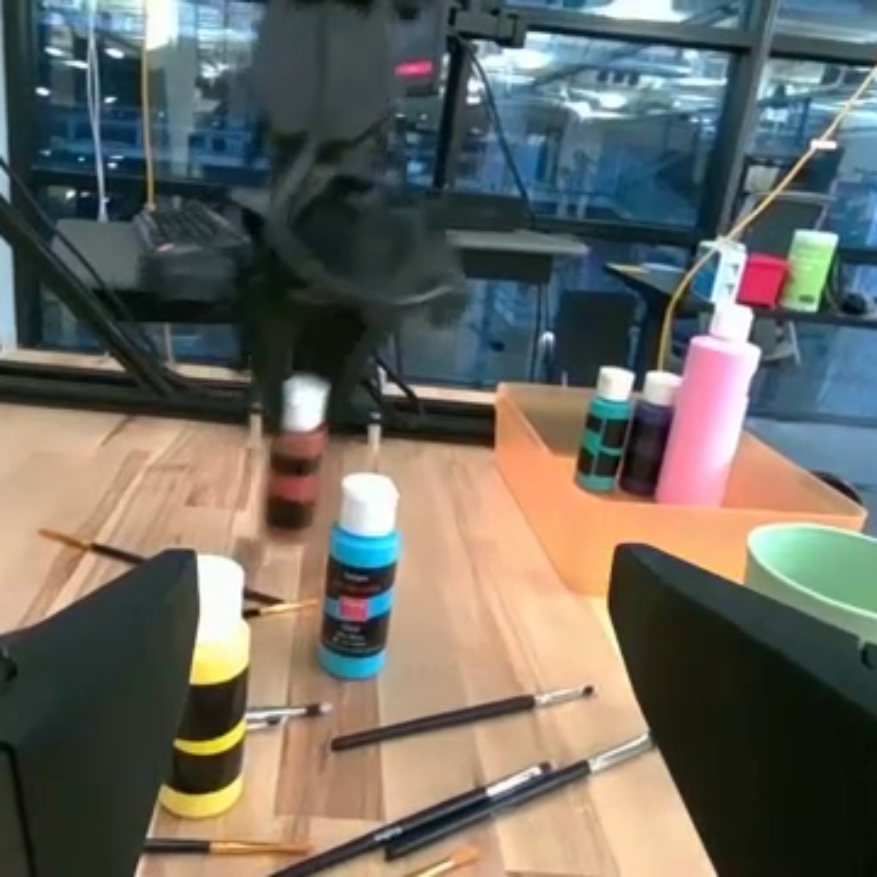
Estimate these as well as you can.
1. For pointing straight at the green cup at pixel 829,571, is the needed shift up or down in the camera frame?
down
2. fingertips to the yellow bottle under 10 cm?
Nope
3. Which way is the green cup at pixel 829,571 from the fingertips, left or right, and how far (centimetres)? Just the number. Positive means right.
+20.7
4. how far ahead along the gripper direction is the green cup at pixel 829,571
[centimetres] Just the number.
21.2
